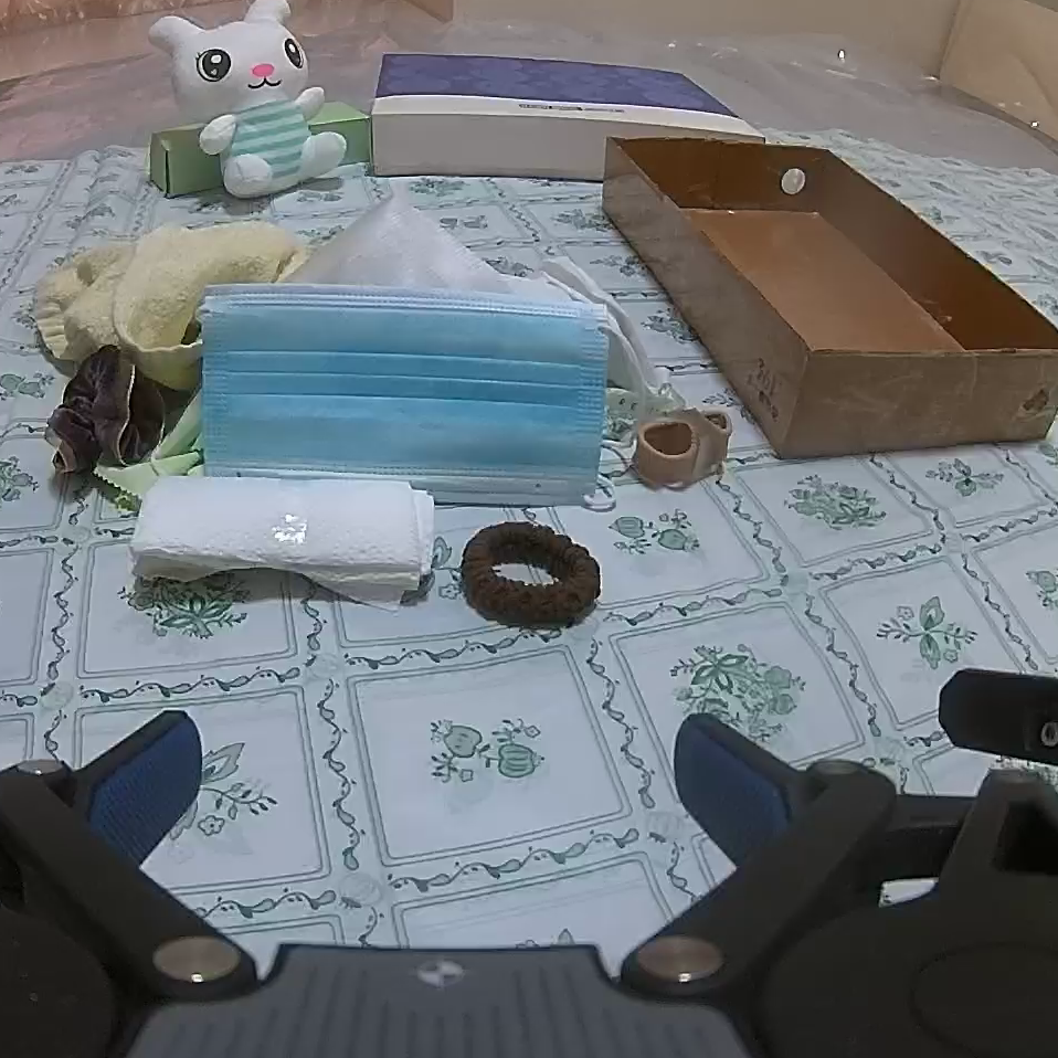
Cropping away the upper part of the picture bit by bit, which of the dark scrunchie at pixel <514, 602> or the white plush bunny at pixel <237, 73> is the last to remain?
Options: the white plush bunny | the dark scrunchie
the dark scrunchie
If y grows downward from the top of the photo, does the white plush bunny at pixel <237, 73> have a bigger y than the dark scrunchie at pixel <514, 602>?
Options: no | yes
no
